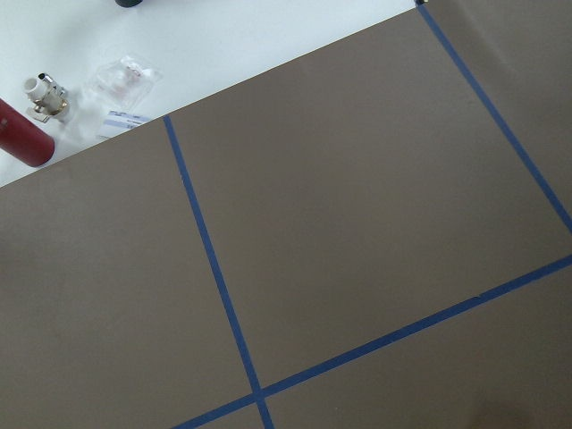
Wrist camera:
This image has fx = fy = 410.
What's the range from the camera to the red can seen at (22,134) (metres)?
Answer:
0.625
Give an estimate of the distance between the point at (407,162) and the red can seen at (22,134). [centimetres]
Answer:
56.4
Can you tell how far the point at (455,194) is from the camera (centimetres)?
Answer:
50.7
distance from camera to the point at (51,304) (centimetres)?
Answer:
53.8
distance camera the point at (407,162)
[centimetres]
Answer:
52.8
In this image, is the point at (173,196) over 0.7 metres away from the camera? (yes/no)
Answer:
No
